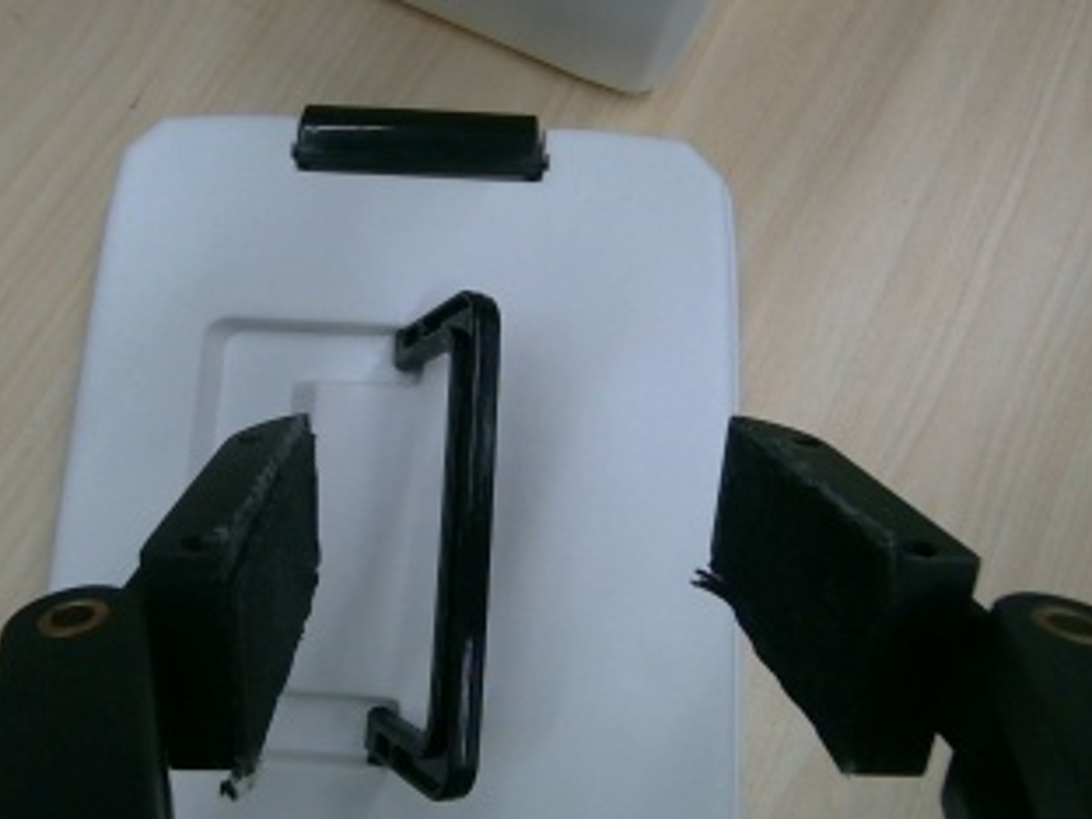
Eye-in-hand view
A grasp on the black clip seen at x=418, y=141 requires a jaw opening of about 1.8 cm.
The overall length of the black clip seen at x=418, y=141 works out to 6.8 cm.
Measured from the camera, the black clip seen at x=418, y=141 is 20.8 cm away.
